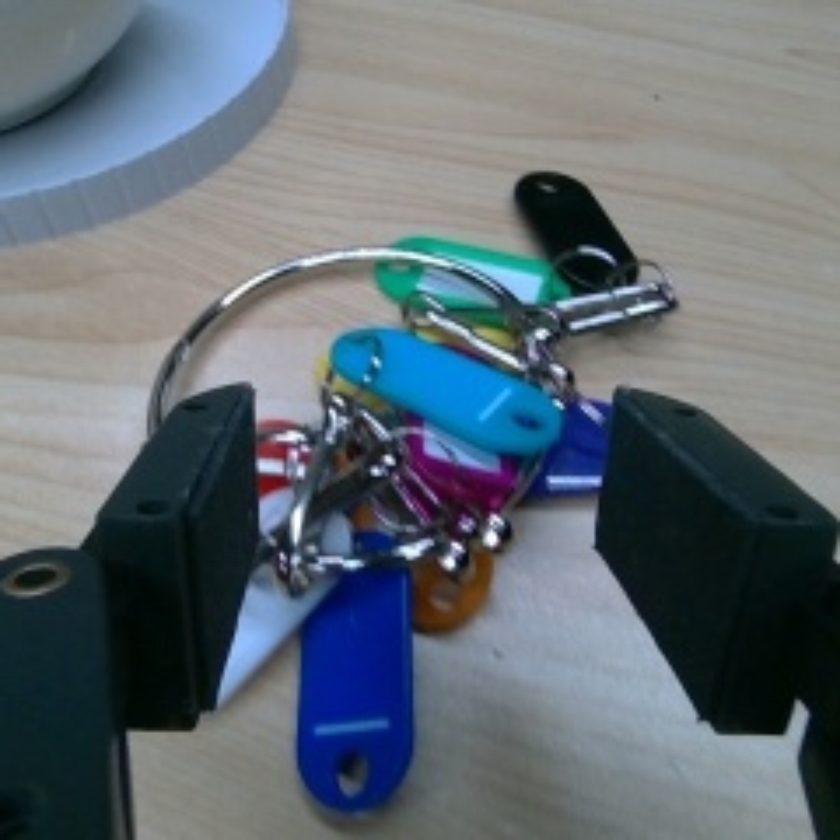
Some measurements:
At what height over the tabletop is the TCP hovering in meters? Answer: 0.041 m
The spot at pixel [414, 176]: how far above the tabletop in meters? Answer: 0.000 m
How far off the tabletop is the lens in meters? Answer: 0.139 m
